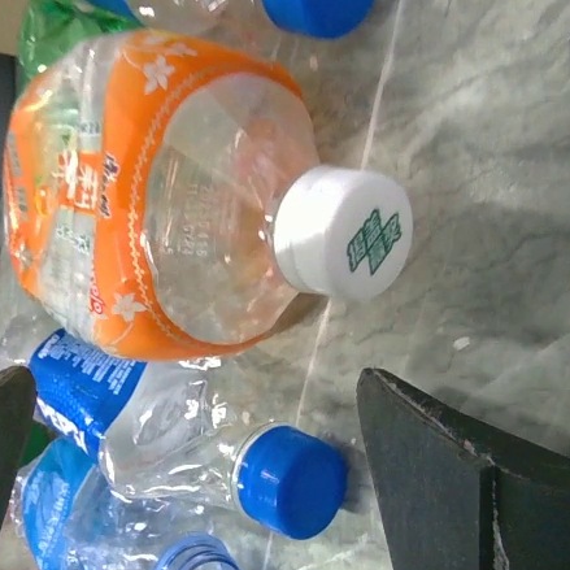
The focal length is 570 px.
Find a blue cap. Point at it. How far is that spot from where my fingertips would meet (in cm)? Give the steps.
Where the fingertips would meet: pixel (196, 380), depth ≈ 14.9 cm
Blue cap: pixel (294, 470), depth ≈ 15.8 cm
Ahead = object depth - fingertip depth = 15.8 - 14.9 = 0.9 cm
Right of the fingertips ≈ 2.7 cm
Down from the fingertips ≈ 2.7 cm
Total distance = √(ahead² + right² + down²) = √(0.9² + 2.7² + 2.7²) = 3.9 cm
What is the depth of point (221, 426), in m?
0.22
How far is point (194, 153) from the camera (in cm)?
14.2
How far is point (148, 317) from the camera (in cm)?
15.5
